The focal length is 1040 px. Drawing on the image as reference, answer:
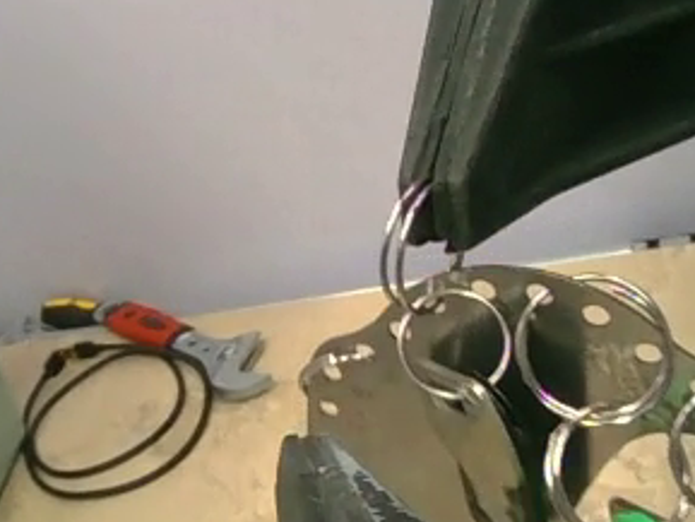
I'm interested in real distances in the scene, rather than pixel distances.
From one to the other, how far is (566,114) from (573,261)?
2.078 ft

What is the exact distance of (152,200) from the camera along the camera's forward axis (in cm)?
91.4

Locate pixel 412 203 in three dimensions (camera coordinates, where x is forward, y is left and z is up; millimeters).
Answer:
(170, -10, 9)

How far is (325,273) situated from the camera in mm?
919

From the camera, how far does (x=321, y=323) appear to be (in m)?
0.830

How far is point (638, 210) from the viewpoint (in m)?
0.827

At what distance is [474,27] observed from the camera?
178mm

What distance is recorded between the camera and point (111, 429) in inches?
30.95

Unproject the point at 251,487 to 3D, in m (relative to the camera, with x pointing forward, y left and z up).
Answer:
(0.683, 0.066, -0.151)

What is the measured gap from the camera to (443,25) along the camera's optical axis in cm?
18.1

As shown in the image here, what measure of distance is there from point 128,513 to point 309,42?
1.233 ft

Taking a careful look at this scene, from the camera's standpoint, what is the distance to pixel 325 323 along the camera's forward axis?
0.829 metres

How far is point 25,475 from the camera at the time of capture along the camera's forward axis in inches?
30.26

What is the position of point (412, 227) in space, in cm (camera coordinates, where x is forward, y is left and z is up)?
(17.1, -1.0, 0.5)

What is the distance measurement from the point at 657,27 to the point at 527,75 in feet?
0.133

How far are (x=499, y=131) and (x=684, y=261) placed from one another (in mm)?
621
